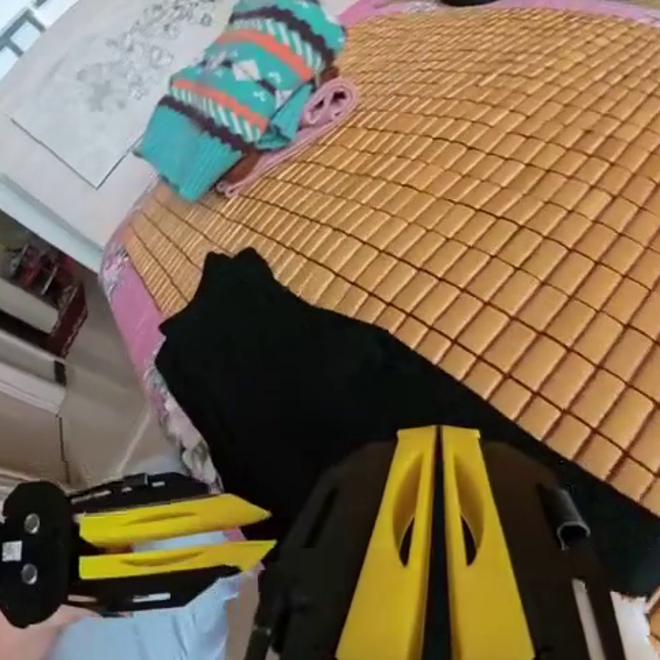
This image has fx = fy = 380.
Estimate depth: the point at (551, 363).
24.5 centimetres
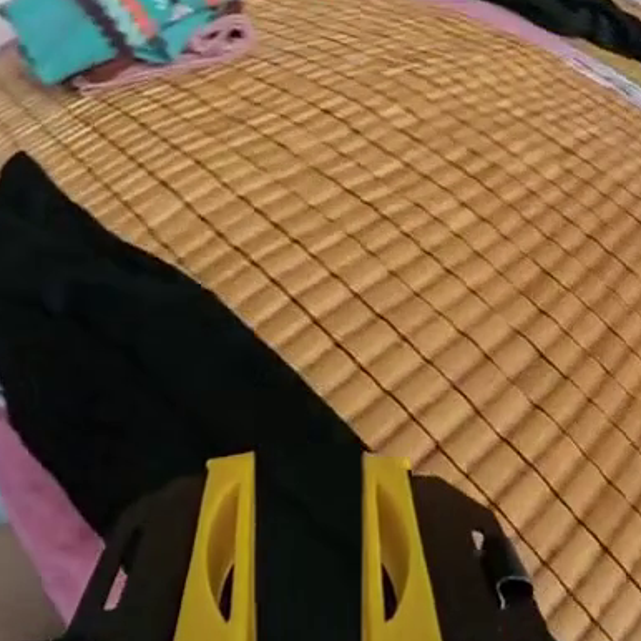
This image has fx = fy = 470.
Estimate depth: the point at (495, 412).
32.3 centimetres
